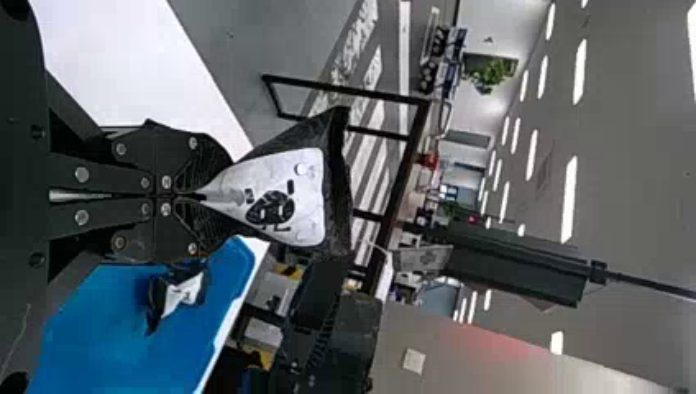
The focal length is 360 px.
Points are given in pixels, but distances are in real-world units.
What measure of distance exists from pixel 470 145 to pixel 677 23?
6.271 meters

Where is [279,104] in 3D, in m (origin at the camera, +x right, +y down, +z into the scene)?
(-0.424, -0.567, 2.198)

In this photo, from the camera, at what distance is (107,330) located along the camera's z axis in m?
0.460

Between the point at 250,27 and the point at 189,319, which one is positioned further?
the point at 250,27

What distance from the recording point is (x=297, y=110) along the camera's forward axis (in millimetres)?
2518

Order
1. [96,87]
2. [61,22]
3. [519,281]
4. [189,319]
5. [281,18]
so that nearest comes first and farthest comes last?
[61,22], [96,87], [189,319], [519,281], [281,18]

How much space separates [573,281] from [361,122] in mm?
2884

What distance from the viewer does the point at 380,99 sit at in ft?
5.999

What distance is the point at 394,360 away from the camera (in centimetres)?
220.7

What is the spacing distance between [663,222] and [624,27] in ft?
10.176

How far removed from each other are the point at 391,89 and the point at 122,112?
202.19 inches

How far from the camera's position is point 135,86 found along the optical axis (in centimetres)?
41.4

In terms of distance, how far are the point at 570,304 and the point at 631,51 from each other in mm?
3888

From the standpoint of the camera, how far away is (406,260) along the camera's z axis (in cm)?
151.7

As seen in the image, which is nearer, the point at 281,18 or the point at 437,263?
the point at 437,263

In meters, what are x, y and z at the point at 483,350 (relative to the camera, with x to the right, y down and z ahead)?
(0.826, 0.949, 2.162)

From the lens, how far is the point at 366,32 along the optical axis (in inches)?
139.95

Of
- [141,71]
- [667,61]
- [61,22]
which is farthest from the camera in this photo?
[667,61]

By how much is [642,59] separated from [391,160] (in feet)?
12.038

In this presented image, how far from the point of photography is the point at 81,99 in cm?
36.0

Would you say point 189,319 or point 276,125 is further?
point 276,125

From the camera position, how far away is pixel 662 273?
2.603 meters

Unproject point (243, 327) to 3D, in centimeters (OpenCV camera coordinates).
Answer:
(-68.9, 87.0, 233.2)
